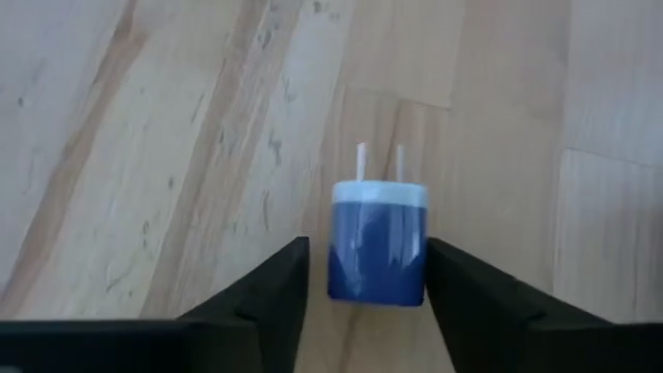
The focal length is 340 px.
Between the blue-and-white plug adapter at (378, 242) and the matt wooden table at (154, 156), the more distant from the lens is the matt wooden table.
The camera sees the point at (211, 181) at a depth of 4.8 inches.
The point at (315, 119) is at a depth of 5.1 inches.
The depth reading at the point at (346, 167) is 5.0 inches.
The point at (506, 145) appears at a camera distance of 5.1 inches.
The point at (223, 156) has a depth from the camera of 4.9 inches.
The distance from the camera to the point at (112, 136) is 4.9 inches.
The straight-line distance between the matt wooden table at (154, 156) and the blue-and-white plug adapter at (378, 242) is 3.5 inches.
